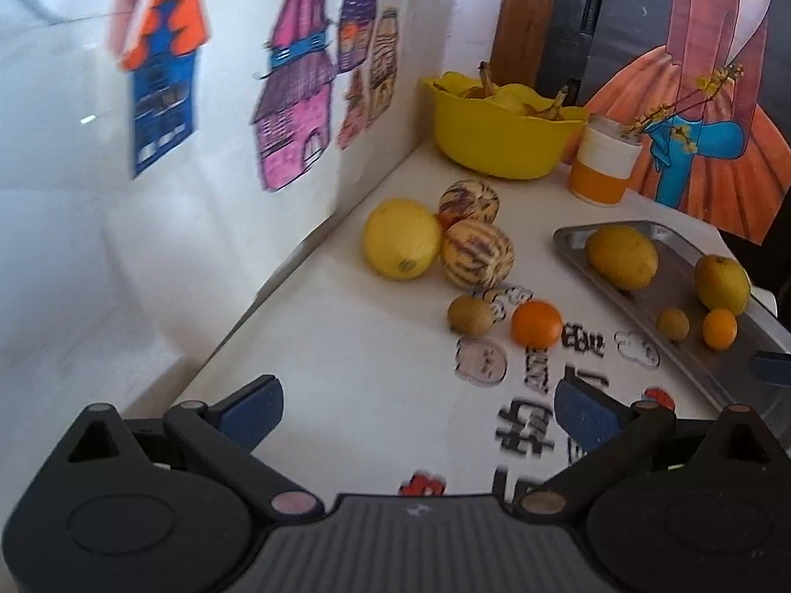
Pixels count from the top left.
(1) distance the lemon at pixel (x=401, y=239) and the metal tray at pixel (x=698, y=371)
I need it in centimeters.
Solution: Somewhere around 24 cm.
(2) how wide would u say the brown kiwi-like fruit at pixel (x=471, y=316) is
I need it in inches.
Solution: Around 1 in, I'd say.
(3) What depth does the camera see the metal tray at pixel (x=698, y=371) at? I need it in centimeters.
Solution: Depth: 26 cm.
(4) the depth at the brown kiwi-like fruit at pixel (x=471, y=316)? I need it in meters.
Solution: About 0.26 m from the camera.
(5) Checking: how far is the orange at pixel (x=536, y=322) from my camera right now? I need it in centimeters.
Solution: It's roughly 26 cm from the lens.
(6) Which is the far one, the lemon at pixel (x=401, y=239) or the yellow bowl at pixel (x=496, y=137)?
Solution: the yellow bowl
